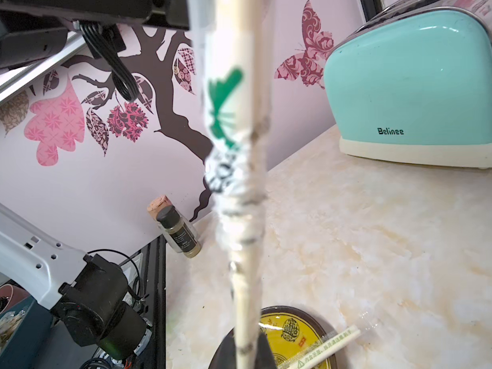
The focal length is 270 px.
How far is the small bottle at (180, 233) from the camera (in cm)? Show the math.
Actual size ≈ 11.2 cm
Opposite edges: (162, 208), (195, 255)
Apparent size = √((195 − 162)² + (255 − 208)²) = 57 px
Depth = focal length × actual size / apparent size = 270 × 11.2 / 57 = 53.1 cm
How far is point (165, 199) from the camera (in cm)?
56.4
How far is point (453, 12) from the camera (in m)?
0.282
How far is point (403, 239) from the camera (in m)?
0.334
